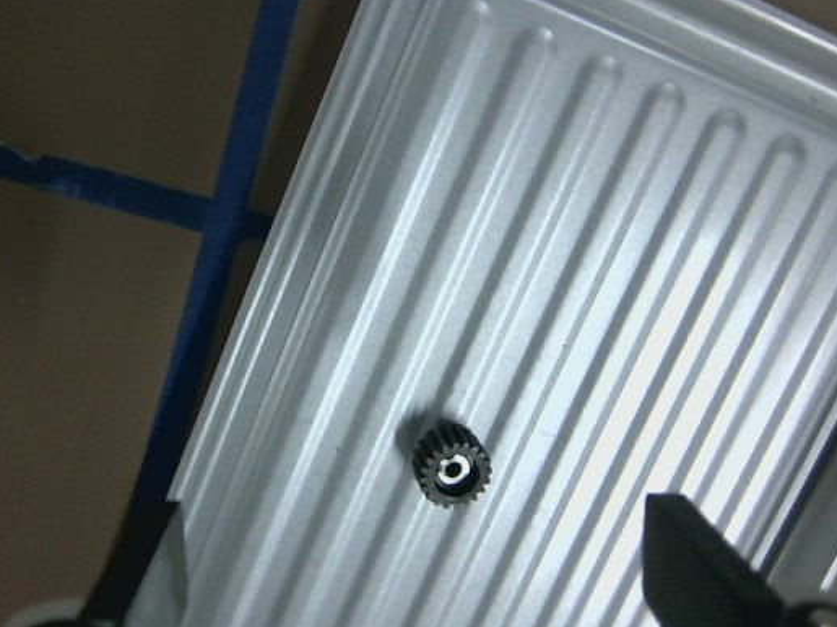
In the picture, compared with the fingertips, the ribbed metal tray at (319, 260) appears higher.
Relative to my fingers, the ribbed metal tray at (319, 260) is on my left.
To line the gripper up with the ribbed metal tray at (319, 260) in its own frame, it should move 2.1cm to the left and 4.6cm up.
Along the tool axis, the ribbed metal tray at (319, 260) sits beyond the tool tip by 5.8cm.
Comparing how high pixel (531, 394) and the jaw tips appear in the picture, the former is higher.
